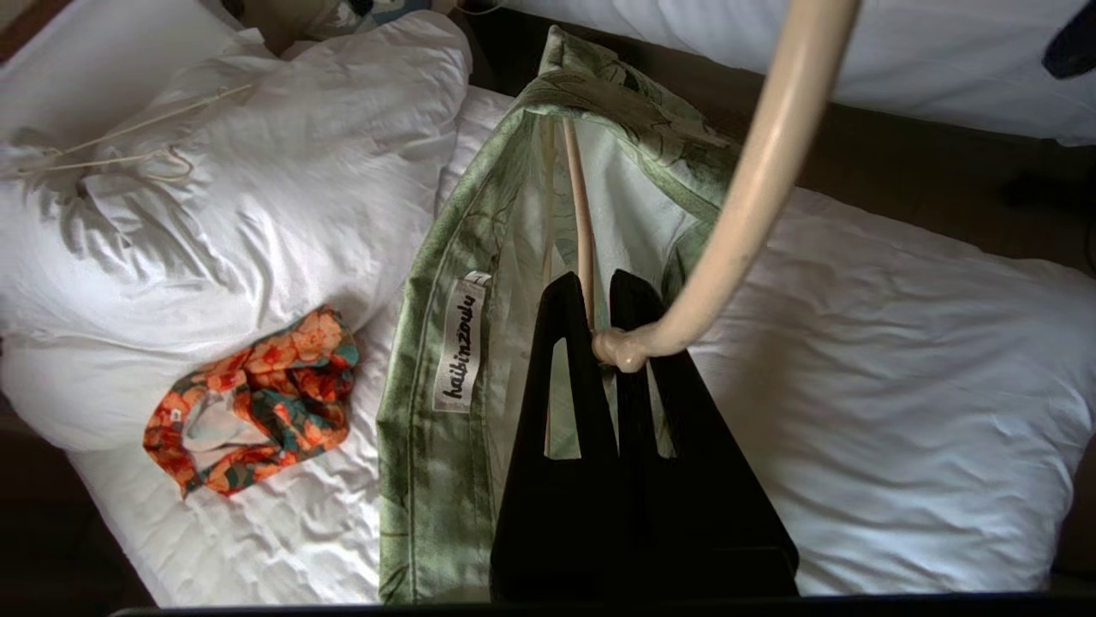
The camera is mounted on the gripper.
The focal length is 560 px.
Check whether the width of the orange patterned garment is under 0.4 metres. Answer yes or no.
Yes.
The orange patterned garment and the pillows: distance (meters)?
Approximately 0.375 metres.
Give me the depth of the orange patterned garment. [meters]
Approximately 0.919 metres.
